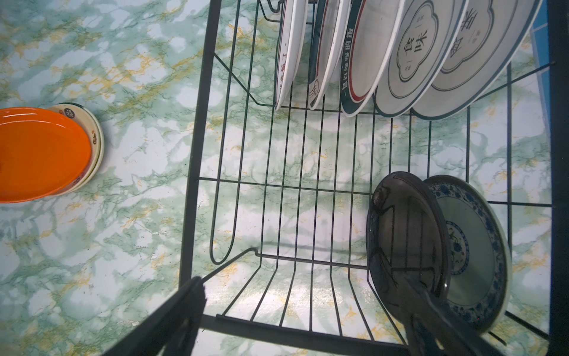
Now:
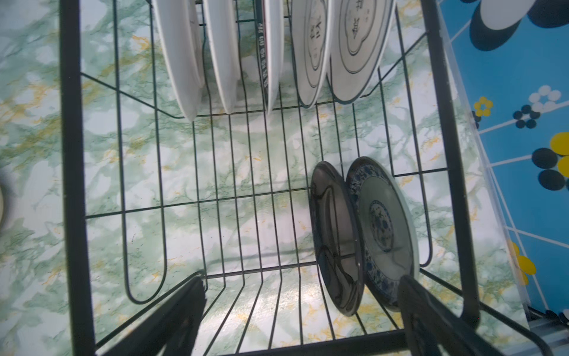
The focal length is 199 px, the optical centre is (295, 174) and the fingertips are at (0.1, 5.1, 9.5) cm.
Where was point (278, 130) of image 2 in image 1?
[346, 133]
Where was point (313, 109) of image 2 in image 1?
[386, 118]
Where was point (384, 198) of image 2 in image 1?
[462, 220]
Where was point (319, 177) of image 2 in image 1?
[396, 185]
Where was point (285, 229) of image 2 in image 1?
[338, 228]
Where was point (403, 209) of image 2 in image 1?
[501, 238]
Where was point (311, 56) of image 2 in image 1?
[399, 68]
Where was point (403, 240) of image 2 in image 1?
[484, 269]
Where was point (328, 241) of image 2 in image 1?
[387, 250]
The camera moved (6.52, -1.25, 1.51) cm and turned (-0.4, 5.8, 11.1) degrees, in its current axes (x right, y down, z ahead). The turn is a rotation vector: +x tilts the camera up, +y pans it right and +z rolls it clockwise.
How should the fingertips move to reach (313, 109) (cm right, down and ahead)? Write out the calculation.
Same point in image 1: (386, 118)
Lens distortion: small
With the camera's turn undone = (386, 118) rotated by (0.4, -5.8, -11.1) degrees = (351, 105)
Parallax in x = 351 - 313 = 38 px
Pixels from centre = 351 - 295 = 56 px
Depth = (focal length × move right - pixels from centre × move ahead) / parallax = (199 × 6.52 - 56 × 1.51) / 38 = (1297.48 - 84.56) / 38 = 1212.92 / 38 = 31.9 cm
Right of the camera ≈ 2.8 cm
Down from the camera ≈ -9.7 cm
Offset = (right, down, depth) - fingertips = (2.8, -9.7, 31.9) - (0.1, 5.1, 9.5) = (2.7, -14.8, 22.4) cm
Between the fingers? no
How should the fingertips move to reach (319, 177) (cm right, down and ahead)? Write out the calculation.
Same point in image 1: (396, 185)
Lens distortion: small
With the camera's turn undone = (396, 185) rotated by (0.4, -5.8, -11.1) degrees = (372, 166)
Parallax in x = 372 - 319 = 53 px
Pixels from centre = 372 - 295 = 77 px
Depth = (focal length × move right - pixels from centre × move ahead) / parallax = (199 × 6.52 - 77 × 1.51) / 53 = (1297.48 - 116.27) / 53 = 1181.21 / 53 = 22.3 cm
Right of the camera = (x - centre x) × depth / focal length = (319 - 295) × 22.3 / 199 = 2.7 cm
Down from the camera = (y - centre y) × depth / focal length = (177 - 174) × 22.3 / 199 = 0.3 cm
Offset = (right, down, depth) - fingertips = (2.7, 0.3, 22.3) - (0.1, 5.1, 9.5) = (2.6, -4.8, 12.8) cm
Between the fingers? no
